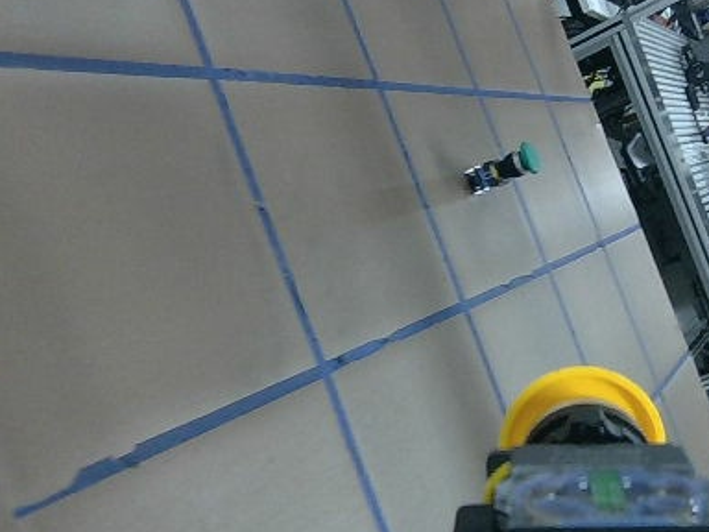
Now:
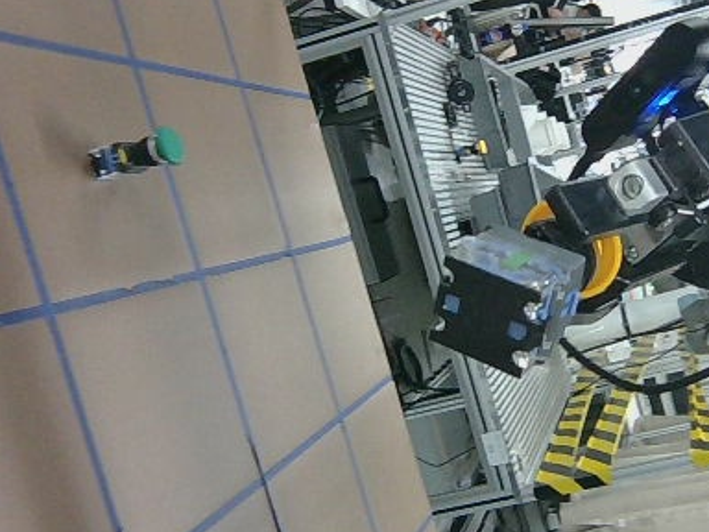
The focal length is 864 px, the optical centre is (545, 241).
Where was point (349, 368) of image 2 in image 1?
[658, 345]
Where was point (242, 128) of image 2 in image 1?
[553, 137]
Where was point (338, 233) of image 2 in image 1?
[631, 222]
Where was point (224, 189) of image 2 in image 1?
[550, 193]
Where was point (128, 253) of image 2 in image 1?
[501, 255]
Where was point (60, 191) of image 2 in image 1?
[454, 208]
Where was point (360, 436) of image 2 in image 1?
[676, 407]
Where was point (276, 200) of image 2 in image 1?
[585, 198]
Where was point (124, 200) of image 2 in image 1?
[493, 210]
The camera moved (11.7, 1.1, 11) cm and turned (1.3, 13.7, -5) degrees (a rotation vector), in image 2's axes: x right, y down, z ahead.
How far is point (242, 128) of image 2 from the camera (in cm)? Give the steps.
In image 1: (553, 137)
Lens distortion: small
With the camera's turn undone = (553, 137) rotated by (-1.3, -13.7, 5) degrees = (352, 146)
Parallax in x = 352 - 242 = 110 px
Pixels from centre = 352 - 545 = -193 px
Depth = (focal length × move right - pixels from centre × move ahead) / parallax = (864 × 11.7 - (-193) × 11) / 110 = (10108.8 - (-2123)) / 110 = 12231.8 / 110 = 111.2 cm
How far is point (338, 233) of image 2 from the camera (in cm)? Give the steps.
In image 1: (631, 222)
Lens distortion: small
With the camera's turn undone = (631, 222) rotated by (-1.3, -13.7, 5) degrees = (424, 240)
Parallax in x = 424 - 338 = 86 px
Pixels from centre = 424 - 545 = -121 px
Depth = (focal length × move right - pixels from centre × move ahead) / parallax = (864 × 11.7 - (-121) × 11) / 86 = (10108.8 - (-1331)) / 86 = 11439.8 / 86 = 133.0 cm
